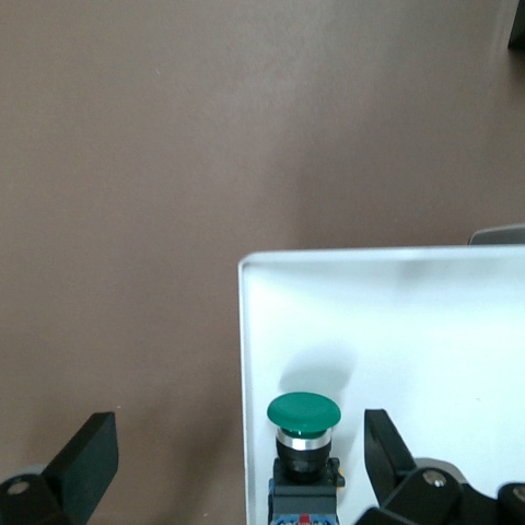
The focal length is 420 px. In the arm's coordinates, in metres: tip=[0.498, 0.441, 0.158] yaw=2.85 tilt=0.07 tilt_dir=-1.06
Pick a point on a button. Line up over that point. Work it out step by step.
Button: pixel (302, 415)
Going straight down, the gripper lands at: (263, 329)
Gap right in the picture: about 0.026 m
Gap up in the picture: about -0.017 m
Picture right, in the arm's axes = (cos(yaw), sin(yaw)) = (cos(2.85), sin(2.85)) = (-0.958, 0.287)
Picture up, in the arm's axes = (-sin(yaw), cos(yaw)) = (-0.287, -0.958)
Move = gap right * picture right + gap up * picture up = 0.026 * (-0.958, 0.287) + (-0.017) * (-0.287, -0.958) = (-0.020, 0.024) m
Target = tip + move = (0.498, 0.441) + (-0.020, 0.024) = (0.478, 0.465) m
Distance to move = sqrt((-0.020)^2 + 0.024^2) = 0.031 m
Lined up to begin with (within 0.02 m)? 0.031 >= 0.02, so no
